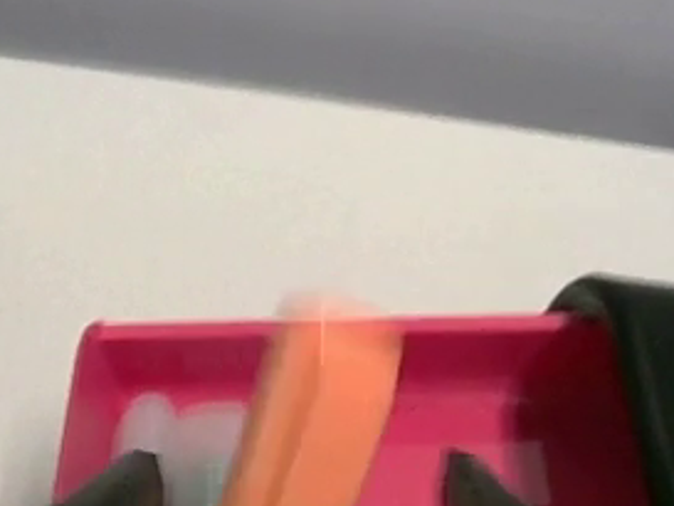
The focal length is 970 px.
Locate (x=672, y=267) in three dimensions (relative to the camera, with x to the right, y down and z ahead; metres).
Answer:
(0.183, 0.009, 0.527)

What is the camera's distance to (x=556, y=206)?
1.766 feet

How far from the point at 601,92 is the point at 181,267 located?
12.27 inches

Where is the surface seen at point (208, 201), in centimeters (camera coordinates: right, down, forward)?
(-6.3, -2.4, 48.4)

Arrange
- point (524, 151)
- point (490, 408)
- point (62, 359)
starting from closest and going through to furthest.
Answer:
point (490, 408), point (62, 359), point (524, 151)

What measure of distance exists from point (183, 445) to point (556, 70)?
1.406 feet

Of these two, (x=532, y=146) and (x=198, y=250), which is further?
(x=532, y=146)

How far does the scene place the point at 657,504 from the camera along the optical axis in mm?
205

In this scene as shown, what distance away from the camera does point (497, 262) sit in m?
0.499

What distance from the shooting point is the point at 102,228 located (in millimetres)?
457

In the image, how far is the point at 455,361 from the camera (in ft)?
0.895

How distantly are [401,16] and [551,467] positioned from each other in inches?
14.39

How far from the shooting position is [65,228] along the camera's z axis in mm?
452

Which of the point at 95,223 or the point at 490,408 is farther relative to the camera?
the point at 95,223

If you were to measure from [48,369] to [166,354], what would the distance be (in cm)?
15.2

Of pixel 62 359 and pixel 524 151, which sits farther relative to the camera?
pixel 524 151

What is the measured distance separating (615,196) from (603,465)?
337 millimetres

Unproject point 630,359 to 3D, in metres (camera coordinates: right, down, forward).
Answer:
(0.070, 0.026, 0.230)

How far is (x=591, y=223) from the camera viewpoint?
0.536 meters

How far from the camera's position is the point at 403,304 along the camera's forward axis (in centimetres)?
46.6

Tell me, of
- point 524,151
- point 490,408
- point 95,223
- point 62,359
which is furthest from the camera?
point 524,151

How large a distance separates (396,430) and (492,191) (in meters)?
0.283

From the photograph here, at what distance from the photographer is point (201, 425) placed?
259 mm
